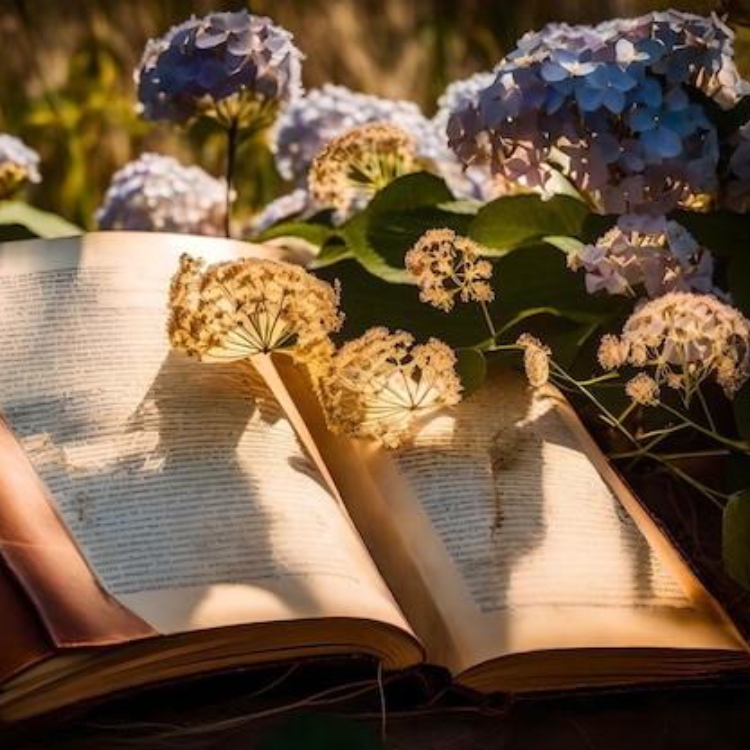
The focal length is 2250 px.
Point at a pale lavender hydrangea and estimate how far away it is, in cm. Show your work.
Position in the image: (607, 108)
Endpoints: (448, 133), (747, 90)
Size in the image = sqrt((747 - 448)**2 + (133 - 90)**2) = 302 px
True size ~ 12.1 cm
Distance = focal length * true size / size in the image = 2250 * 12.1 / 302 = 90.1 cm
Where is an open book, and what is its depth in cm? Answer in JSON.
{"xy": [187, 499], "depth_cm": 83.1}
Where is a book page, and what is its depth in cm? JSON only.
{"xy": [150, 434], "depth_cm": 85.4}
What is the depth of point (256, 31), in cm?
105.6
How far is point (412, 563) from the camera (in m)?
0.858
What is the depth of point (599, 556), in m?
0.866
